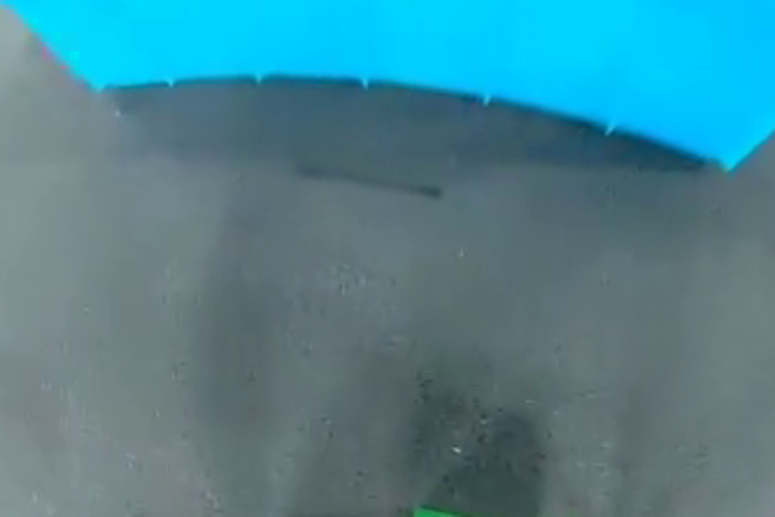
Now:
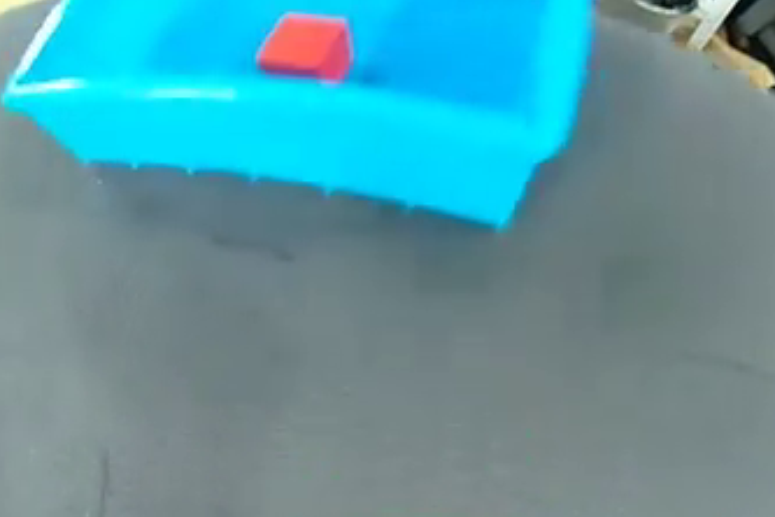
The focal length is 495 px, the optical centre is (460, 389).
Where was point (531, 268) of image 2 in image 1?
[766, 224]
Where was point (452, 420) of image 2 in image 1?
[698, 437]
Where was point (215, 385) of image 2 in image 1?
[319, 399]
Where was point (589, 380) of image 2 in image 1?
out of view
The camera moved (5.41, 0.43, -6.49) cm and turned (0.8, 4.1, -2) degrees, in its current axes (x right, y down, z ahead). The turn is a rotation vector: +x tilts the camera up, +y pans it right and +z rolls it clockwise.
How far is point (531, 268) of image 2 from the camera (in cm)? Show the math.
In image 1: (766, 224)
Lens distortion: too large to triangulate
Estimated depth ≈ 18.9 cm
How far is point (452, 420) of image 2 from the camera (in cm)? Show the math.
In image 1: (698, 437)
Lens distortion: too large to triangulate
Estimated depth ≈ 18.3 cm
